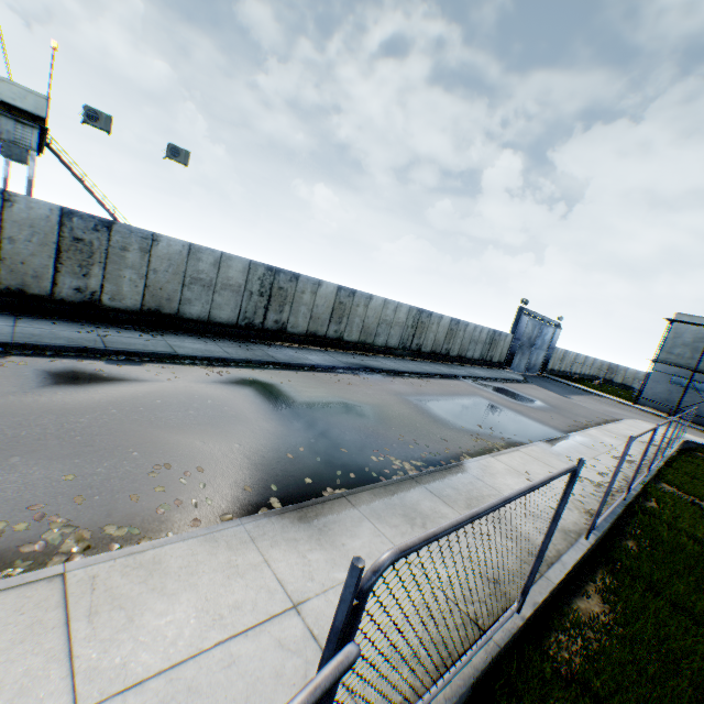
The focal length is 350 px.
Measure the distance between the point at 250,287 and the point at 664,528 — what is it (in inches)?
600

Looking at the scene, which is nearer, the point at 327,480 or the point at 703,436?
the point at 327,480

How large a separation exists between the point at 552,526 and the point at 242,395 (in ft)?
25.5

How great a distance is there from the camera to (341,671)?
1.32 metres

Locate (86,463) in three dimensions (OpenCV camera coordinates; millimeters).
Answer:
(-4042, 1699, 5355)

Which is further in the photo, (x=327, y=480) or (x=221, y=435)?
(x=221, y=435)

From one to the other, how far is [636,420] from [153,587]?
101 feet

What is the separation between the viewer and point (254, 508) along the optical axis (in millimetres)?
5414

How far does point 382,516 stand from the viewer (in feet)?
19.0

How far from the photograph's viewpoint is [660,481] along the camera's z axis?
12555mm

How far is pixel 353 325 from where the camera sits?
64.3 ft

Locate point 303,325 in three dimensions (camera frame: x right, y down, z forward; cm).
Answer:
(-242, -133, 1742)

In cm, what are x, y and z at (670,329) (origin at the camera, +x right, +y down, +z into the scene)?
(3254, -230, 3597)

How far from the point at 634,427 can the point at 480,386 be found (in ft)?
32.1

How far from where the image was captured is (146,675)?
2.84 m

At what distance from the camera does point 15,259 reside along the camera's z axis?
10219mm

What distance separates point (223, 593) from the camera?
12.2 ft

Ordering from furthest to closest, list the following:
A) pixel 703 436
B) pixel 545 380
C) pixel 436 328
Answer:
1. pixel 545 380
2. pixel 703 436
3. pixel 436 328

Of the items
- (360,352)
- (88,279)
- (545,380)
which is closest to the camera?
(88,279)

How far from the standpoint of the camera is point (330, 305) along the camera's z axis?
18.1m

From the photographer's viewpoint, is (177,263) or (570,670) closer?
(570,670)

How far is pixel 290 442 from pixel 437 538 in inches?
241

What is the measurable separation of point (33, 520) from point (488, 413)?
15232 millimetres
